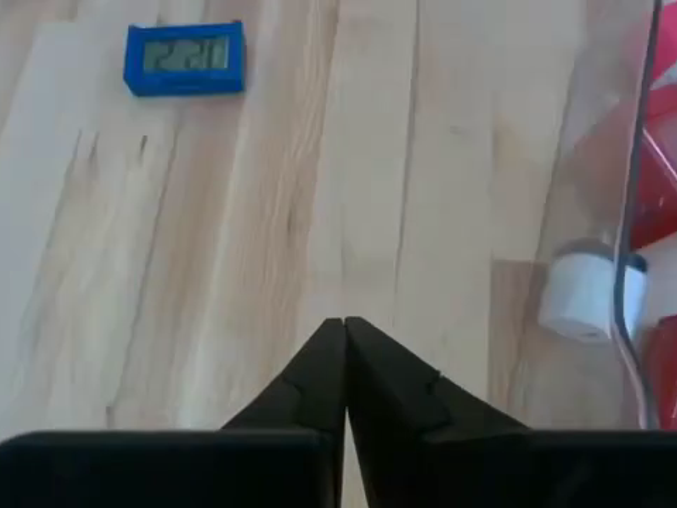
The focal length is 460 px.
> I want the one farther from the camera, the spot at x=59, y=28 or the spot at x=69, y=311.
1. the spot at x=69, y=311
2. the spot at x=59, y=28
2
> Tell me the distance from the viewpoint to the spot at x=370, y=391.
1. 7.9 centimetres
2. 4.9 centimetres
1
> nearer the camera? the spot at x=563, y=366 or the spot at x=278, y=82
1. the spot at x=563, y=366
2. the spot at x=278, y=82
1
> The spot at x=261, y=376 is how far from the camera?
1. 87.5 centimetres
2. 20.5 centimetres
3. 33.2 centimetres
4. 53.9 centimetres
2
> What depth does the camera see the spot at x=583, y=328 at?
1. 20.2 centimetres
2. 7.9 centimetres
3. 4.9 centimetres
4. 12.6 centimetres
1
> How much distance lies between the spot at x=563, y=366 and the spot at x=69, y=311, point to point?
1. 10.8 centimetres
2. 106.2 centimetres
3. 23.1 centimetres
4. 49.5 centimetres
3
